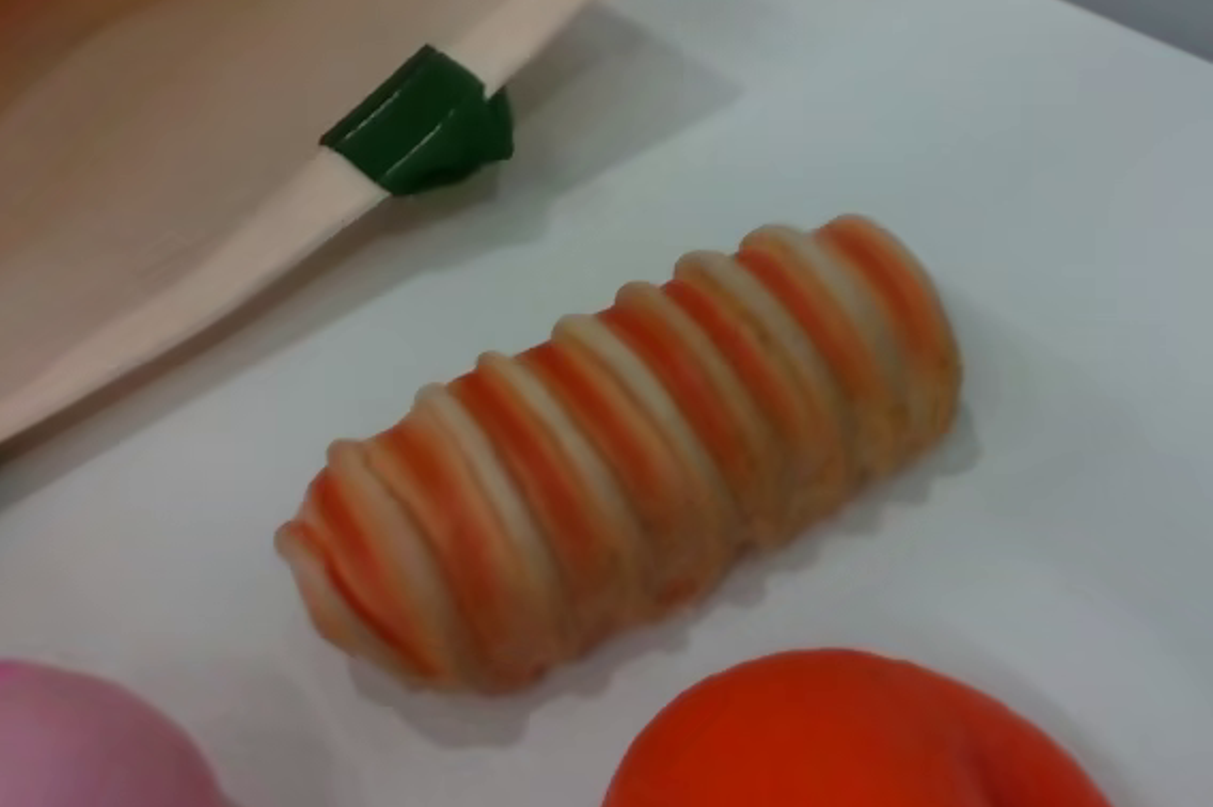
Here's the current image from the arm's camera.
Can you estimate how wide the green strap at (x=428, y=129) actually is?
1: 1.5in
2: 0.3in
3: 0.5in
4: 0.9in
1
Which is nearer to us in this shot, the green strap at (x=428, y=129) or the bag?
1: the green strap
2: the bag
1
